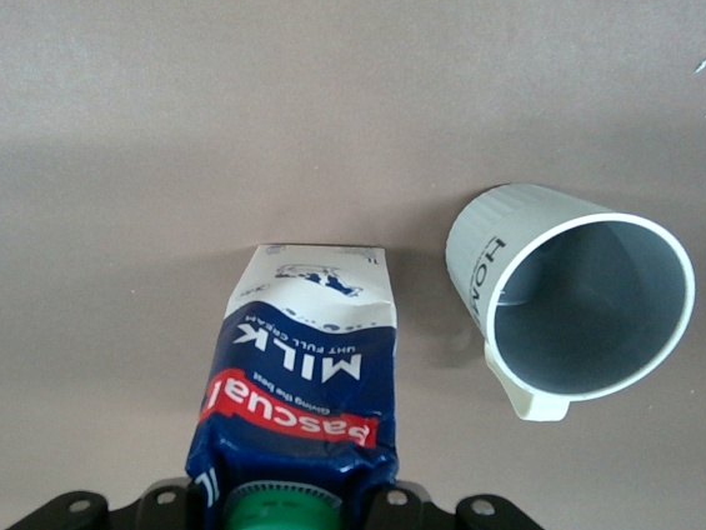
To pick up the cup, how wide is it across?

3.1 inches

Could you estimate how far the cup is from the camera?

10.4 inches

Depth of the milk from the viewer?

5.6 inches

